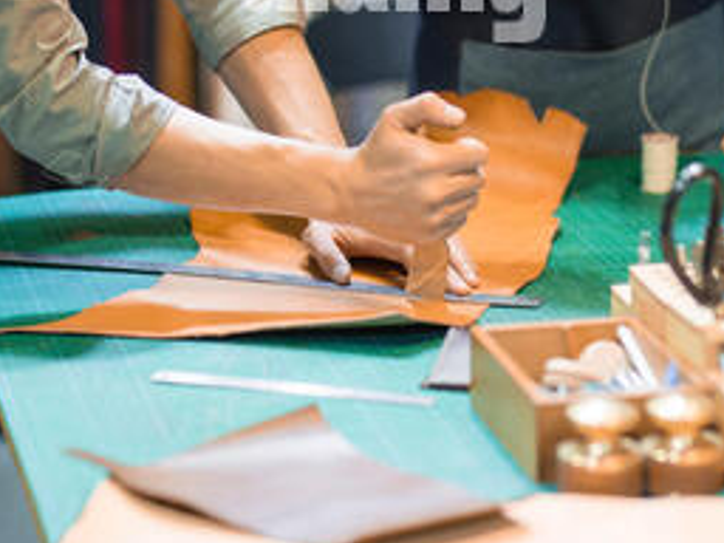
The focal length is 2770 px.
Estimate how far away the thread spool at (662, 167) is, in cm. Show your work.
Endpoints: (660, 131), (660, 196)
Real span ≈ 5.5 cm
Span in pixels = 196 - 131 = 65 px
Distance = focal length * real span / span in pixels = 2770 * 5.5 / 65 = 234.4 cm
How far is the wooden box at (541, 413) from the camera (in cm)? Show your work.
Endpoints: (470, 360), (668, 360)
Real span ≈ 13.5 cm
Span in pixels = 668 - 470 = 198 px
Distance = focal length * real span / span in pixels = 2770 * 13.5 / 198 = 188.9 cm
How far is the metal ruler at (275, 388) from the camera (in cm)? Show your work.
Endpoints: (151, 376), (433, 401)
Real span ≈ 19.9 cm
Span in pixels = sqrt((433 - 151)^2 + (401 - 376)^2) = 283 px
Distance = focal length * real span / span in pixels = 2770 * 19.9 / 283 = 194.8 cm
